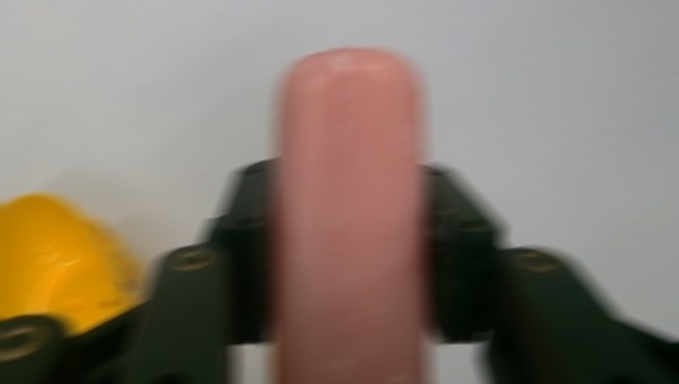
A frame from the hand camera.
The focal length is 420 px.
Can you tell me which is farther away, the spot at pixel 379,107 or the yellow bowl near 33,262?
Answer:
the yellow bowl near 33,262
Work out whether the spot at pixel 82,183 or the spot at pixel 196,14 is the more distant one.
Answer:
the spot at pixel 196,14
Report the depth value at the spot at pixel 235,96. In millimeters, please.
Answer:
approx. 263 millimeters
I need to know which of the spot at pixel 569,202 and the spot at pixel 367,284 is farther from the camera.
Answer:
the spot at pixel 569,202
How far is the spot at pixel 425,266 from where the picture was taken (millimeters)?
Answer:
approx. 87 millimeters
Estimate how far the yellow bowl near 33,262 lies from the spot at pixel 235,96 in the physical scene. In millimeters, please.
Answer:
approx. 144 millimeters
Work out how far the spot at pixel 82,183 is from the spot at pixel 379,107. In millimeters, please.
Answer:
approx. 222 millimeters
